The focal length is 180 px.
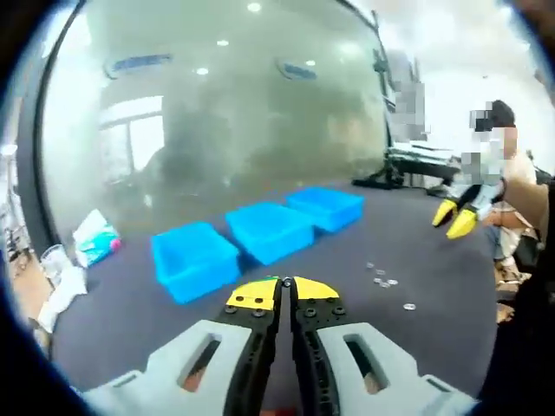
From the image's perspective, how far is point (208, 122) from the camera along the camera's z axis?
1.621ft

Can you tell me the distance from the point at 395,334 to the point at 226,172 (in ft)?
1.89

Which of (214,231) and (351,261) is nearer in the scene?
(351,261)

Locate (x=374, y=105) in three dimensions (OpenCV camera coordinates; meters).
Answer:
(0.636, -0.675, 1.052)

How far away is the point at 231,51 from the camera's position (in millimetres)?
466

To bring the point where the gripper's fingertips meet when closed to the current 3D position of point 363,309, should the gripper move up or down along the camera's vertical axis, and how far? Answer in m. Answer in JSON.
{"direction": "down", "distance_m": 0.077}

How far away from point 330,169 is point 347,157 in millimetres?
152

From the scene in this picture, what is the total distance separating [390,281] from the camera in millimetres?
209

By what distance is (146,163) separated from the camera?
1.308 feet

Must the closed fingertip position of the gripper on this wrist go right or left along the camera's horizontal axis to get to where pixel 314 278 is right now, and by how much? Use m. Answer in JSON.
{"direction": "right", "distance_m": 0.047}

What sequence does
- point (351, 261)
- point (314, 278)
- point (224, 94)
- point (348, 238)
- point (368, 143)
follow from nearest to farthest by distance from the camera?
1. point (314, 278)
2. point (351, 261)
3. point (348, 238)
4. point (224, 94)
5. point (368, 143)

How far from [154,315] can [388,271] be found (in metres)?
0.34

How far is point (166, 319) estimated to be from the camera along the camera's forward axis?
0.17m

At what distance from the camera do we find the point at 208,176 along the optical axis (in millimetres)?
529

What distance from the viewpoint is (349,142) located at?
2.979ft

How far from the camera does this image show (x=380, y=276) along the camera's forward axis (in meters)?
0.22

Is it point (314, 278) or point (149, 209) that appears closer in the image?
point (314, 278)

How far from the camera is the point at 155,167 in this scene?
42.0 centimetres

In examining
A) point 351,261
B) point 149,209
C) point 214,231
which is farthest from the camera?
point 149,209

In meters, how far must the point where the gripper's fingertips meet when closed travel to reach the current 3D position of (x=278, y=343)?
0.10

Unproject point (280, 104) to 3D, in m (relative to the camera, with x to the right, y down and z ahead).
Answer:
(-0.011, -0.369, 0.634)

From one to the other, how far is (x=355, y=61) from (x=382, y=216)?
3.491 feet

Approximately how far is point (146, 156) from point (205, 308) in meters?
0.43

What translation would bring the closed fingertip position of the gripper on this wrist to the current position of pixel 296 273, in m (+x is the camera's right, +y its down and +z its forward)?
(0.022, 0.058, 0.138)

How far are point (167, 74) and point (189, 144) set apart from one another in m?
0.25

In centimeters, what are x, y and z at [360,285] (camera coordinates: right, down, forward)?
(10.4, 11.4, 21.5)

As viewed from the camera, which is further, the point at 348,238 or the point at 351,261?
the point at 348,238
